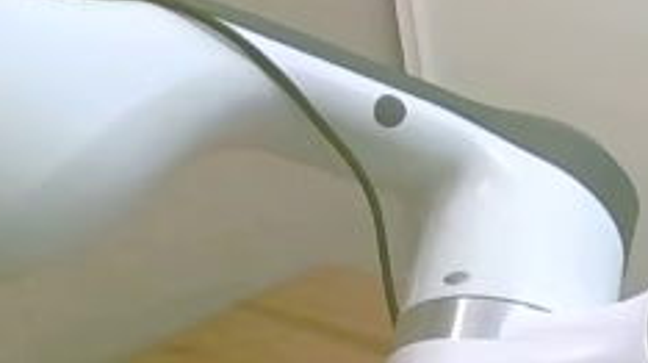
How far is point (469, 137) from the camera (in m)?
0.477
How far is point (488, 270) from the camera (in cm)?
44.7
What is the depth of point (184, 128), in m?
0.397
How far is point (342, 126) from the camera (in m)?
0.456
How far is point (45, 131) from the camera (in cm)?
34.9
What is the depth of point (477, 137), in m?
0.478
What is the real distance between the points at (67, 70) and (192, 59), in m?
0.052
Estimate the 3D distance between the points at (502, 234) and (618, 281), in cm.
6.2
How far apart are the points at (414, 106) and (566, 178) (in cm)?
7.4
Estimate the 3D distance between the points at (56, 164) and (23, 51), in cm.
3.9
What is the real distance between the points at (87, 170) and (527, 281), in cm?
17.9
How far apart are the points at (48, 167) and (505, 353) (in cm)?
18.1
